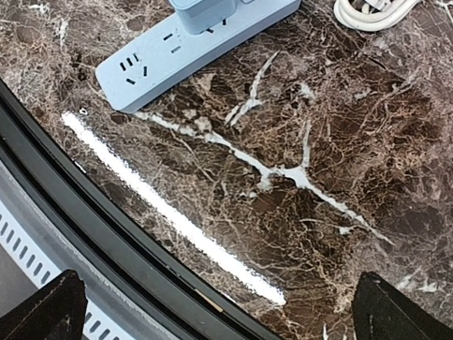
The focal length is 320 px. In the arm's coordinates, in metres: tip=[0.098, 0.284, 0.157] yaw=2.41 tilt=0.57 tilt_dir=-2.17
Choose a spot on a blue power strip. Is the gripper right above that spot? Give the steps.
Blue power strip: at (165, 55)
Spot straight below the gripper: (238, 221)
Offset right in the image ≈ -0.052 m
Offset up in the image ≈ 0.124 m
Image right, in the arm's axes = (cos(yaw), sin(yaw)) = (cos(2.41), sin(2.41)) = (-0.744, 0.668)
Image up, in the arm's axes = (-sin(yaw), cos(yaw)) = (-0.668, -0.744)
Move = offset right × image right + offset up × image up = -0.052 × (-0.744, 0.668) + 0.124 × (-0.668, -0.744) = (-0.044, -0.127) m
Target = tip + move = (0.098, 0.284) + (-0.044, -0.127) = (0.054, 0.157) m
Distance to move = √((-0.044)² + (-0.127)²) = 0.134 m
Lined up (within 0.02 m)? 0.134 ≥ 0.02, so no
